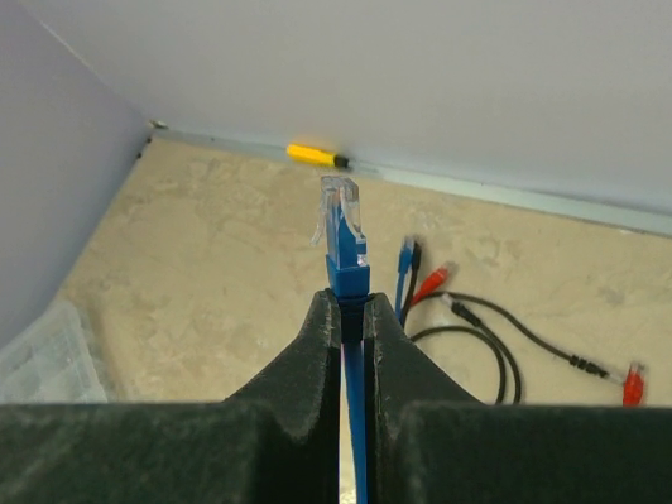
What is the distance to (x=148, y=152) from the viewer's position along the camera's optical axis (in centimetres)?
87.0

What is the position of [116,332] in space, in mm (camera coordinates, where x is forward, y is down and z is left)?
(732, 106, 287)

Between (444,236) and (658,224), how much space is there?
20.9cm

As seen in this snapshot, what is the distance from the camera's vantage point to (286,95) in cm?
64.5

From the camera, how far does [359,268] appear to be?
0.136m

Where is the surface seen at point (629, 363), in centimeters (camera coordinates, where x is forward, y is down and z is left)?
(46.6, 9.7, -25.6)

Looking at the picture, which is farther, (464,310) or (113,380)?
(113,380)

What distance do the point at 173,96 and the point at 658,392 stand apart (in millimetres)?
697

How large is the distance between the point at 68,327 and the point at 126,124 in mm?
355

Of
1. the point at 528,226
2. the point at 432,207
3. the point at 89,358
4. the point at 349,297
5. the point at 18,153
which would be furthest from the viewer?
the point at 18,153

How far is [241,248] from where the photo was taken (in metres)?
0.705

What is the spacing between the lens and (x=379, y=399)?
0.261ft

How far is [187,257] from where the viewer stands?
0.737 meters

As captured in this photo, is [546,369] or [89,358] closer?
[546,369]

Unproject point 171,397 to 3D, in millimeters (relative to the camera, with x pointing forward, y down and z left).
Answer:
(650, 170, 192)

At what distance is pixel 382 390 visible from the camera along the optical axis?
8.1cm

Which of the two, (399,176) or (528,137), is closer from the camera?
(528,137)

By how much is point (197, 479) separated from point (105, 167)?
937 mm

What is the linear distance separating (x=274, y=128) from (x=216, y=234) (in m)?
0.161

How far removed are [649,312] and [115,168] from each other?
78.7 centimetres

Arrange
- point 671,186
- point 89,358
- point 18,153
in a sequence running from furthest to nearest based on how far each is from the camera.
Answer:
point 18,153 > point 89,358 > point 671,186

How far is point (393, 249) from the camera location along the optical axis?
0.613 m

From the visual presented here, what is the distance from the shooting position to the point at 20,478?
32 mm
